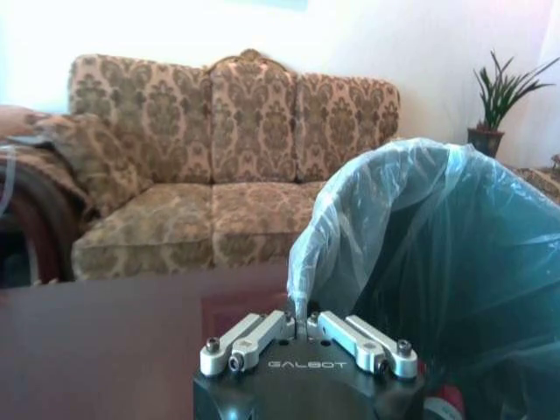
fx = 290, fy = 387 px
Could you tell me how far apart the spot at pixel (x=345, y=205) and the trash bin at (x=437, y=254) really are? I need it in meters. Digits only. 0.12
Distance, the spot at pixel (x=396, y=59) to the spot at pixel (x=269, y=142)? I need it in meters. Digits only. 1.22
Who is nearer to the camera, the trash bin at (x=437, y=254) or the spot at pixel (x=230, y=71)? trash bin at (x=437, y=254)
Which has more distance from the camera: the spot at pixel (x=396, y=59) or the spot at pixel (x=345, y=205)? spot at pixel (x=396, y=59)
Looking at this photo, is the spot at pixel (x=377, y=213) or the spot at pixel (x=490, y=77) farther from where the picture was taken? spot at pixel (x=490, y=77)
